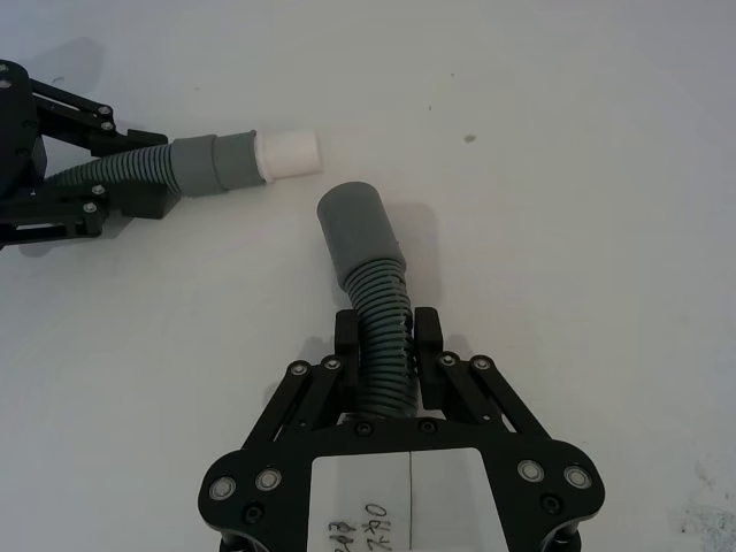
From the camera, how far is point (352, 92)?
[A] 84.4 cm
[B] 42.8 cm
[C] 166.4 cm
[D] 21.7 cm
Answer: [D]
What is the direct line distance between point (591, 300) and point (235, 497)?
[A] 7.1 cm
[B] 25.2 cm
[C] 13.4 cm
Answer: [C]
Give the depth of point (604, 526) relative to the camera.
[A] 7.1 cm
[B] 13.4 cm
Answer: [B]
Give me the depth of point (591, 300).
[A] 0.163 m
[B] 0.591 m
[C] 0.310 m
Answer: [A]
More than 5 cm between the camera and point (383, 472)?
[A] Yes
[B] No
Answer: [A]
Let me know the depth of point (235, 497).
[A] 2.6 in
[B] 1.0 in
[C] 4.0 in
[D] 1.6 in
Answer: [C]
